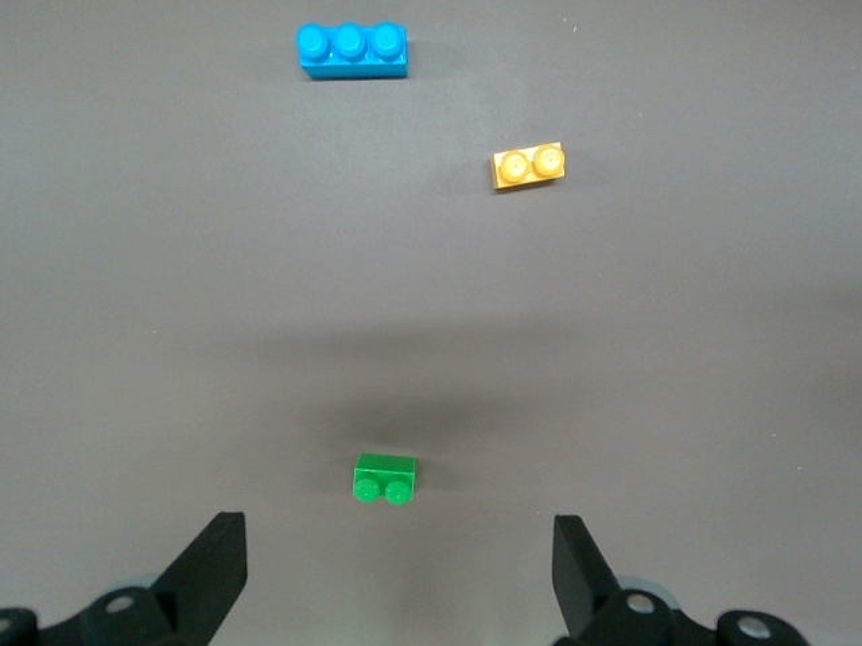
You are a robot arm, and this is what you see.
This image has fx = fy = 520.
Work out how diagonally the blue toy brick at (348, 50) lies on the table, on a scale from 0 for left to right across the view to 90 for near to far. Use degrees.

1

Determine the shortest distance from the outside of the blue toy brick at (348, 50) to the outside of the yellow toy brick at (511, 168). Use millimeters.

107

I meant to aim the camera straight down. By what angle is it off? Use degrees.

12

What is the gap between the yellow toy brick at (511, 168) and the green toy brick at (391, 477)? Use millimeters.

295

